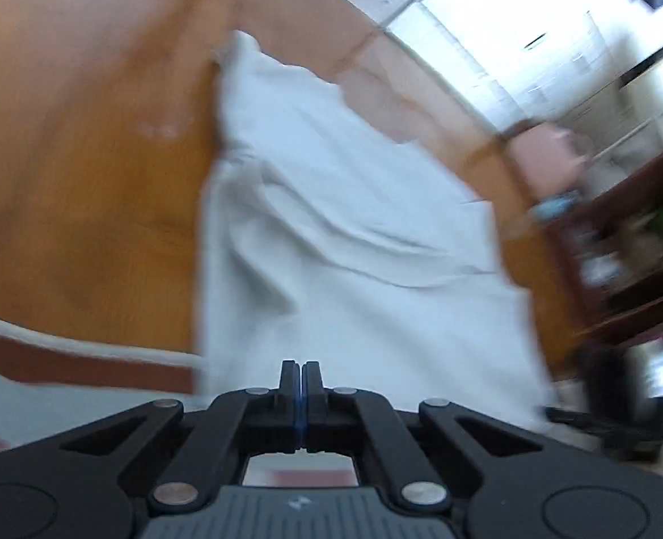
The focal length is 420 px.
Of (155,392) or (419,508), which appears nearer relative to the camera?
(419,508)

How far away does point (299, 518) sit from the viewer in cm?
5.5

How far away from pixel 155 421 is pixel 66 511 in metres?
0.034

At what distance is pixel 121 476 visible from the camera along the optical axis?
0.061 metres

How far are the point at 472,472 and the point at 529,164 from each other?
5.005 ft

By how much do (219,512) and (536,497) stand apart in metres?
0.051

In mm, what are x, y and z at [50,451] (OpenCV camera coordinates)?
(-52, 34, 62)

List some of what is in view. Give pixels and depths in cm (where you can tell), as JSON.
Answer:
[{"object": "wooden floor", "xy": [8, 119]}, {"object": "pink container", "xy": [548, 148], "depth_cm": 134.0}, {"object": "white garment", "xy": [349, 240]}, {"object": "dark wooden shelf", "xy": [661, 240]}]

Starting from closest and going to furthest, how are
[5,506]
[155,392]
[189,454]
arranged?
[5,506] < [189,454] < [155,392]

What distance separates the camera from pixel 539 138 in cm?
137.8

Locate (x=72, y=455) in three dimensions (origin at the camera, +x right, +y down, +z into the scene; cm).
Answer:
(-4.7, 3.4, 6.2)

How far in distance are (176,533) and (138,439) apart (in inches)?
1.15

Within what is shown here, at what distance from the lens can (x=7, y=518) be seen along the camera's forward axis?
4.3 cm

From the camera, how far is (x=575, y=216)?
1.150 metres

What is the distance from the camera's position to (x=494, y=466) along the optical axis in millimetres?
67

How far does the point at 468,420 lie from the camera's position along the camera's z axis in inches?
3.51

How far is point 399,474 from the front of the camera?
67 mm

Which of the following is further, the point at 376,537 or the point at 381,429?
the point at 381,429
